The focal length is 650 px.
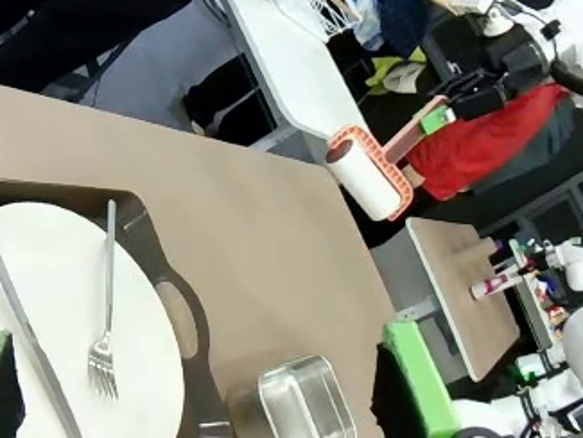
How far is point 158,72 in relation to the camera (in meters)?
2.835

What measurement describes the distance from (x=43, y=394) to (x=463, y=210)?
4.446 metres

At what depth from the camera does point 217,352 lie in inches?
28.06

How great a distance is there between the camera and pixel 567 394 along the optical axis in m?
1.897

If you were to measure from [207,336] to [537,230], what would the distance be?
4.138 m

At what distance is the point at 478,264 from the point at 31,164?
91.00 inches

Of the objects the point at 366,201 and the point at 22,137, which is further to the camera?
the point at 366,201

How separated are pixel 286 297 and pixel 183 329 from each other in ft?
0.825

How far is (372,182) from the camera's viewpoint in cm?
77.2

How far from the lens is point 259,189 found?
1.004 meters

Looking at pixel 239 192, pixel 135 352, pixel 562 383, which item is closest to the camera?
pixel 135 352

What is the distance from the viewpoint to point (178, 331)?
0.673 metres

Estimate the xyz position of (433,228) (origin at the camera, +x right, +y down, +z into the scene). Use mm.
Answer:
(502, 39, 2273)

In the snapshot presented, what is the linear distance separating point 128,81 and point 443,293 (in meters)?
1.505

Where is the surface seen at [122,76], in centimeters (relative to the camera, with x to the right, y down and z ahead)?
(-68.6, -58.4, 256.3)

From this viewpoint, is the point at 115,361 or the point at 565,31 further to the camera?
the point at 565,31

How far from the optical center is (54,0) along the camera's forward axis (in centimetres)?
112.1

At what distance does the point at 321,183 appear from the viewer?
4.114 feet

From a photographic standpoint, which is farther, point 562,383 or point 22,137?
point 562,383

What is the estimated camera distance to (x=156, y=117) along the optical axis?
2.628 meters

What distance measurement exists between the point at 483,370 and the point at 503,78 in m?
1.506

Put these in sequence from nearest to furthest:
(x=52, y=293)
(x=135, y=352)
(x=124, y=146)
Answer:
(x=52, y=293), (x=135, y=352), (x=124, y=146)

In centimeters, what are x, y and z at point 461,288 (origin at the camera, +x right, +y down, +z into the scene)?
(60.5, 24.7, 225.4)
